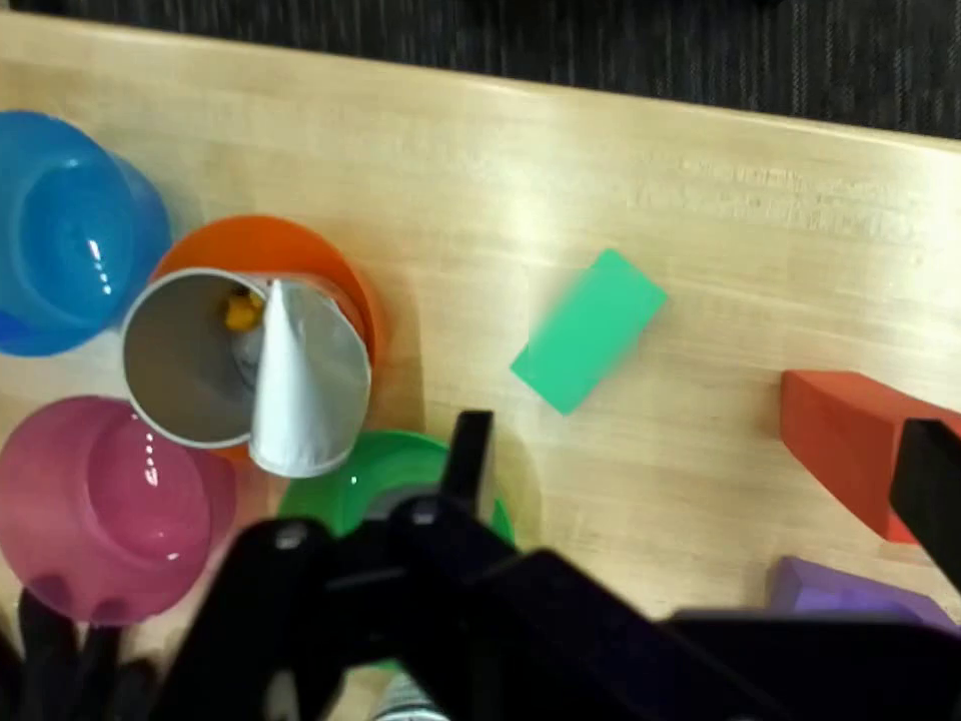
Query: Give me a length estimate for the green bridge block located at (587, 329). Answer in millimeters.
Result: 73 millimeters
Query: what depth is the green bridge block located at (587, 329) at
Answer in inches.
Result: 13.2 inches
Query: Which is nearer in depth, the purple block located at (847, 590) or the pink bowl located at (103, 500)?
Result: The purple block
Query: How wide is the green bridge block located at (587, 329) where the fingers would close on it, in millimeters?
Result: 39 millimeters
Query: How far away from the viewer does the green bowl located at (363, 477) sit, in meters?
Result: 0.391 meters
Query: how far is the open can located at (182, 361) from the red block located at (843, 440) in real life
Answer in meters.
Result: 0.293 meters
